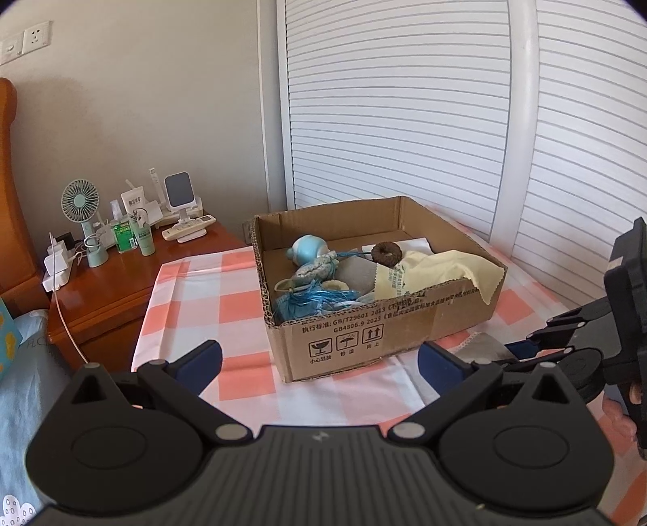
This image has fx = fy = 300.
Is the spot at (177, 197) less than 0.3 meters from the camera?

no

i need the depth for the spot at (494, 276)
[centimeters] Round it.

26 centimeters

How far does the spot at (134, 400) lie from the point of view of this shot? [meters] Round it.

0.08 meters

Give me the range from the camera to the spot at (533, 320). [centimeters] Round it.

31 centimeters

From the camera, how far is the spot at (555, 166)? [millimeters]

346 millimeters

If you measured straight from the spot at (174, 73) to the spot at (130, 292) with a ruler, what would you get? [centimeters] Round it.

64 centimeters

